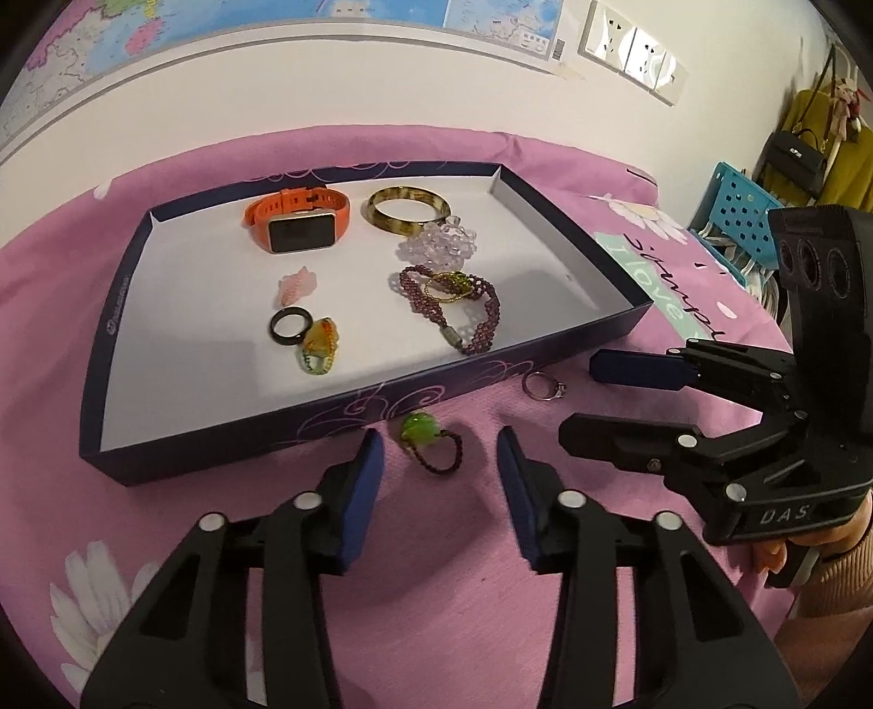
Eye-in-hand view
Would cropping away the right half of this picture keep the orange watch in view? Yes
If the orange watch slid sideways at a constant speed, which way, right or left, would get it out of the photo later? Right
